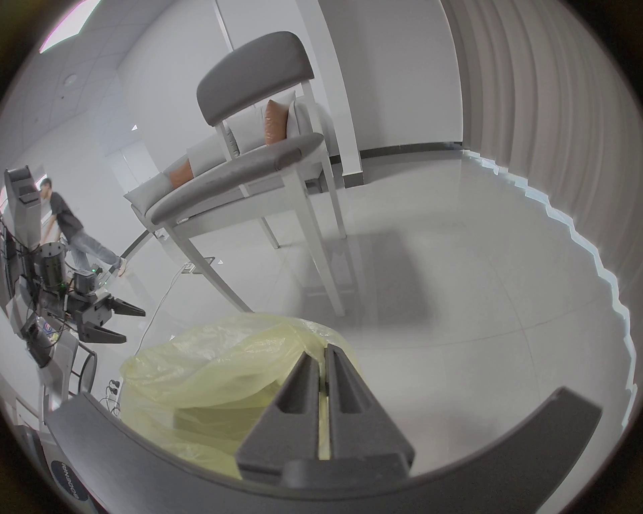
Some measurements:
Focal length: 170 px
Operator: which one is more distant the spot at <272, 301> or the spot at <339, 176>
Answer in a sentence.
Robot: Comparing how far the spot at <272, 301> and the spot at <339, 176> are from the camera, the farther is the spot at <339, 176>.
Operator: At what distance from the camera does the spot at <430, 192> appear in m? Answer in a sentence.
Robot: The distance from the camera to the spot at <430, 192> is 0.844 metres.
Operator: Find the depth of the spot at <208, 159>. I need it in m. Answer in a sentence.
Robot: The spot at <208, 159> lies at roughly 1.500 metres from the camera.
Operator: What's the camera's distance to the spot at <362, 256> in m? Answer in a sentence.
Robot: Looking through the camera, the spot at <362, 256> is about 0.639 metres away.
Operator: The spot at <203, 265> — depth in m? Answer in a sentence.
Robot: The spot at <203, 265> sits 0.414 metres from the camera.
